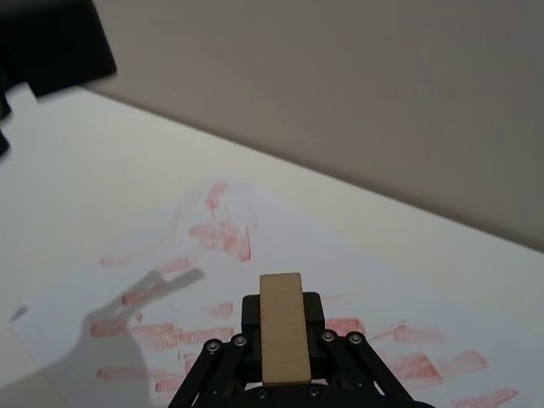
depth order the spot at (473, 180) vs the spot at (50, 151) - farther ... the spot at (50, 151)
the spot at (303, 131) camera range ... 363 mm
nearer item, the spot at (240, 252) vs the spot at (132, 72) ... the spot at (240, 252)
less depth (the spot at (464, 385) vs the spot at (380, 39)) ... the spot at (464, 385)
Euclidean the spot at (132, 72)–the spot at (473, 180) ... 377 mm
